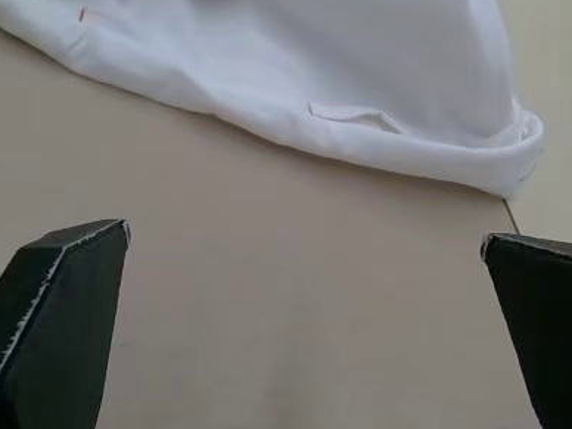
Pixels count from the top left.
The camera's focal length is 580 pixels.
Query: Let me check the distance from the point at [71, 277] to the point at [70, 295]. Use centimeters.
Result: approx. 0.2 centimeters
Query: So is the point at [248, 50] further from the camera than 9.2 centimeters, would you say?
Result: yep
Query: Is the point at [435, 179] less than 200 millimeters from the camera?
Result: nope
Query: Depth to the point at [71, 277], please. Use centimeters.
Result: approx. 7.2 centimeters
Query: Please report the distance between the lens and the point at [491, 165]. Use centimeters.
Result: approx. 26.0 centimeters
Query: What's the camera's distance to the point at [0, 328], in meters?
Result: approx. 0.061 meters
